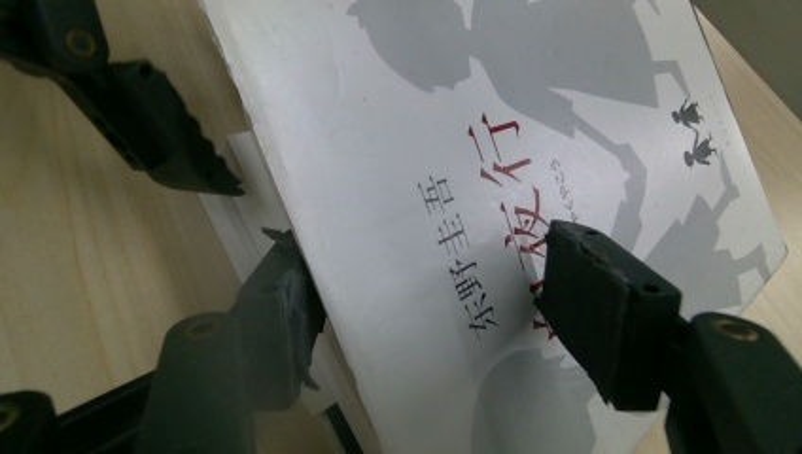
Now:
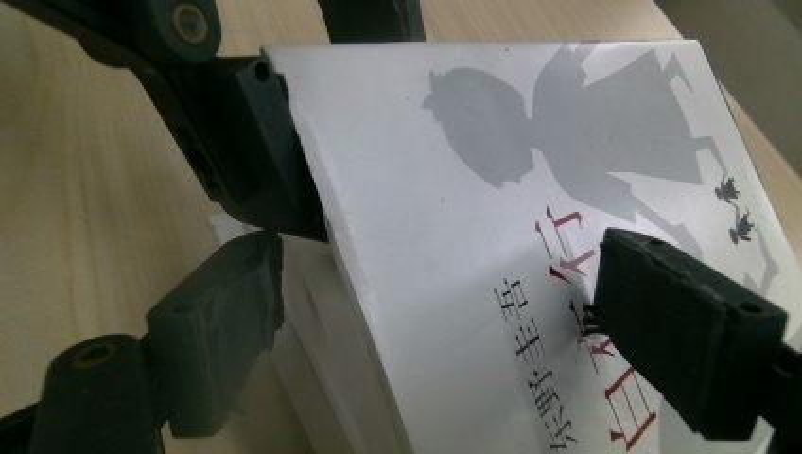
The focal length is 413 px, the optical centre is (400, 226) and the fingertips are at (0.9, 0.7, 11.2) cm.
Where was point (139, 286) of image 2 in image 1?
[137, 252]
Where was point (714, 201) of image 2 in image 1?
[669, 124]
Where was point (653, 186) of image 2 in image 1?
[599, 105]
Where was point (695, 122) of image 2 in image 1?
[658, 45]
